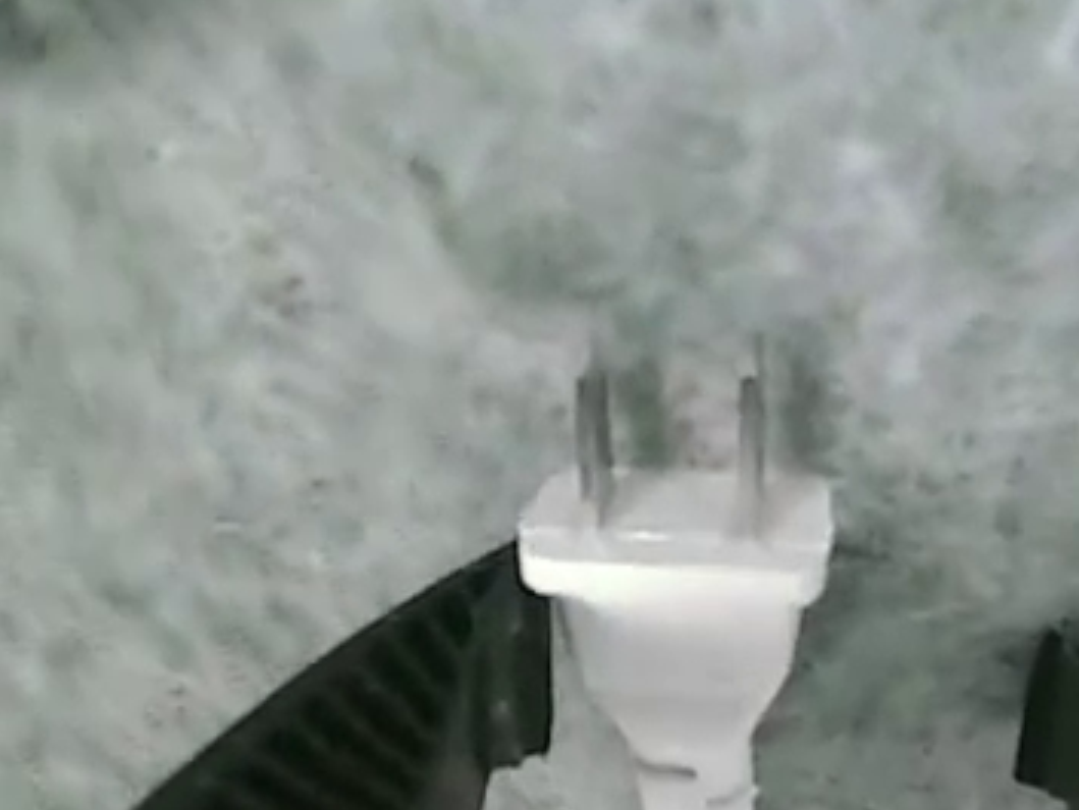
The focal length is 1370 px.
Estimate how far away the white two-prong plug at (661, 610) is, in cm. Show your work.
Actual size ≈ 2.1 cm
Edge pixels: (522, 574), (794, 646)
Size in pixels = √((794 - 522)² + (646 - 574)²) = 281 px
Distance = focal length × actual size / size in pixels = 1370 × 2.1 / 281 = 10.2 cm
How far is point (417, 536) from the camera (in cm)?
12.3
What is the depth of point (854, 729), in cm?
12.5
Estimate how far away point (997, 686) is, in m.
0.119
